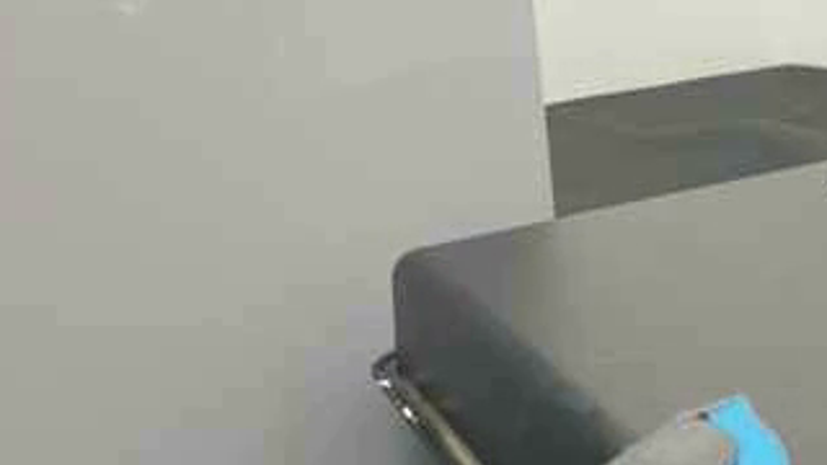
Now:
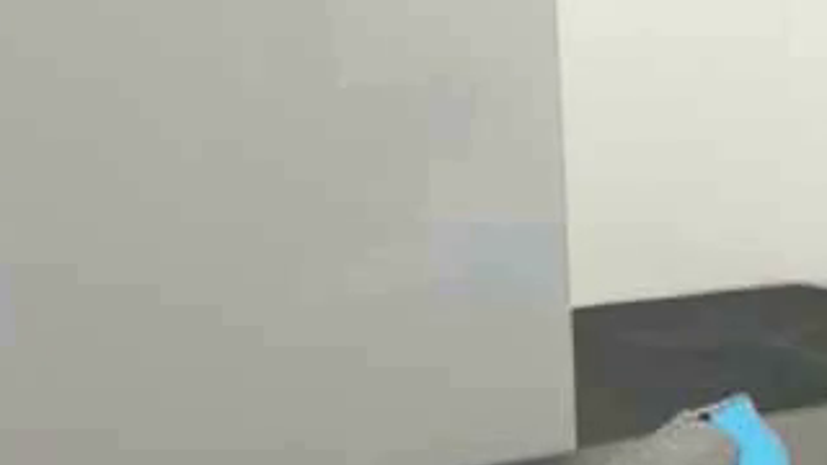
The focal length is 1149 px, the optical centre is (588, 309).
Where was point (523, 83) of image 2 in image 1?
out of view
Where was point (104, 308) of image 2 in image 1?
[39, 89]
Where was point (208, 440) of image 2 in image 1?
[170, 227]
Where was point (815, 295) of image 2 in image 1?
[805, 76]
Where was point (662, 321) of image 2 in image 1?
[646, 112]
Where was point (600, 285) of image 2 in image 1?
[581, 79]
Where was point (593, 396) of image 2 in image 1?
[578, 189]
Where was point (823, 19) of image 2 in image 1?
out of view
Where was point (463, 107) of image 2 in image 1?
out of view
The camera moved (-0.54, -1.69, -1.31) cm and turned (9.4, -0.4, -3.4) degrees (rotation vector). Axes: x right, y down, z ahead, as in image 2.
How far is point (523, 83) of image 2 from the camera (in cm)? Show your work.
Same point in image 1: out of view, so can't triangulate
Estimated depth ~ 43.5 cm
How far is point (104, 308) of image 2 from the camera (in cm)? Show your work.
Same point in image 1: (39, 89)
Lens distortion: too large to triangulate
Estimated depth ~ 36.6 cm
